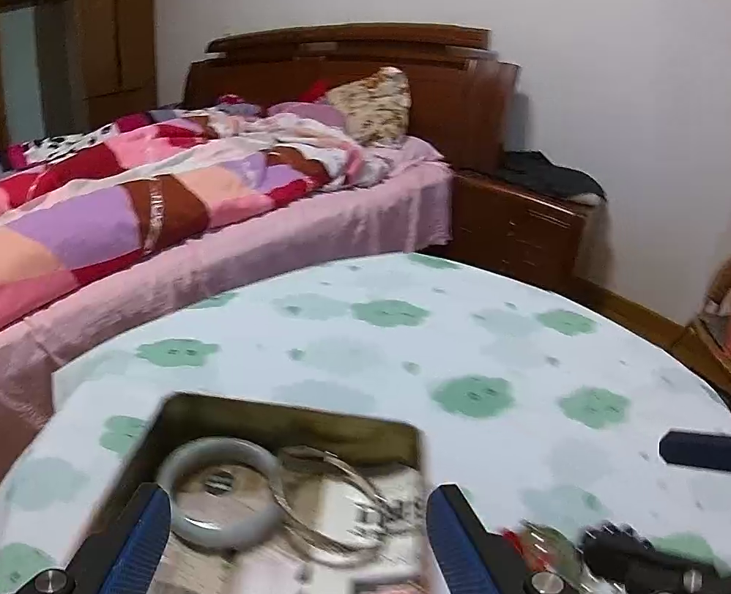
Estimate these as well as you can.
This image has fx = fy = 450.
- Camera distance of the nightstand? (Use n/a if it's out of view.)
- 1.550 meters
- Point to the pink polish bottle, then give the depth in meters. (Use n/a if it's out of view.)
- n/a
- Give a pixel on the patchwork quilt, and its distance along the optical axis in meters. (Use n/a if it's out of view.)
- (87,220), 0.743 meters
